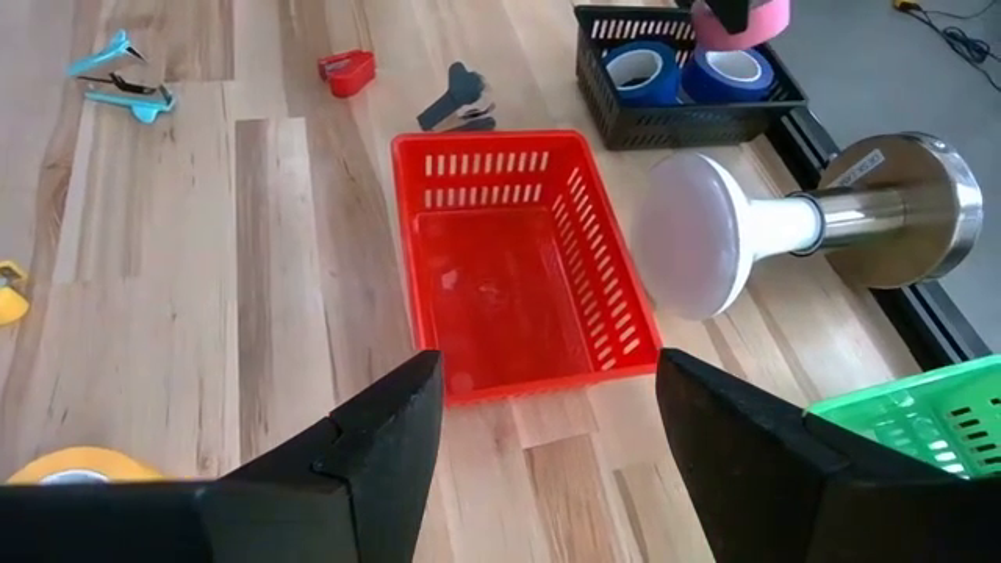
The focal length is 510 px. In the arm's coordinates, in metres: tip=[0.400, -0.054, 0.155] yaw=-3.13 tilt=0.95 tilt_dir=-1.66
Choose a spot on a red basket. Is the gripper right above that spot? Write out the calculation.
Red basket: pixel (516, 268)
Going straight down, the gripper lands at: (488, 506)
Error right in the picture ≈ 0.014 m
Error up in the picture ≈ 0.137 m
Picture right, in the arm's axes = (cos(yaw), sin(yaw)) = (cos(-3.13), sin(-3.13)) = (-1.000, -0.012)
Picture up, in the arm's axes = (-sin(yaw), cos(yaw)) = (0.012, -1.000)
Move = error right × picture right + error up × picture up = 0.014 × (-1.000, -0.012) + 0.137 × (0.012, -1.000) = (-0.012, -0.137) m
Goal = tip + move = (0.400, -0.054) + (-0.012, -0.137) = (0.388, -0.191) m
Length of the move = √((-0.012)² + (-0.137)²) = 0.138 m
Lined up (within 0.02 m)? 0.138 ≥ 0.02, so no
